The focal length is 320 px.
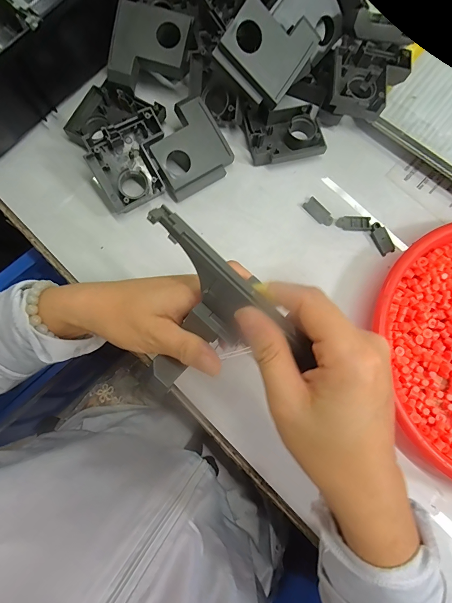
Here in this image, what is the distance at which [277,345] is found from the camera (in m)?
0.161

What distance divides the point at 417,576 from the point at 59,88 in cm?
51.6

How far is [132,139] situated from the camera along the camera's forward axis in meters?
0.342

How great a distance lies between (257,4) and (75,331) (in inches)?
12.75

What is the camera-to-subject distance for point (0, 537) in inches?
6.27

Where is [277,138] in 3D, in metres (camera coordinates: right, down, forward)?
(0.057, -0.183, 0.373)

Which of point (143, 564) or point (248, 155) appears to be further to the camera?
point (248, 155)

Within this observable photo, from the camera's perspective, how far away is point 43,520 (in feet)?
0.585

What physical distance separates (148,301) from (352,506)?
15.9 cm

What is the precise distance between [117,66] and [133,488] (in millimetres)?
392

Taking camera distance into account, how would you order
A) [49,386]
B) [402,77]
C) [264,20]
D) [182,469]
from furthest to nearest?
[49,386]
[402,77]
[264,20]
[182,469]

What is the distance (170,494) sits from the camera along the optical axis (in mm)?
234

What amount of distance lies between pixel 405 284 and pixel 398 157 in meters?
0.157

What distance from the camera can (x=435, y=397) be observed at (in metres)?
0.301

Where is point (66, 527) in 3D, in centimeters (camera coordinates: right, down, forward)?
(-9.2, 13.2, 18.0)

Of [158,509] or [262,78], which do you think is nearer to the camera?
[158,509]

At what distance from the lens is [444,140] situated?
0.375 m

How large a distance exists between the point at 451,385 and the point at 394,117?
0.299 m

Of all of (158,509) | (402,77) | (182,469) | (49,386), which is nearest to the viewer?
(158,509)

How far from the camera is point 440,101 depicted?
385 mm

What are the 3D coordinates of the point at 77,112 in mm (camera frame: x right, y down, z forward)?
(-161, -204, 357)

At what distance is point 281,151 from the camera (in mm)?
368
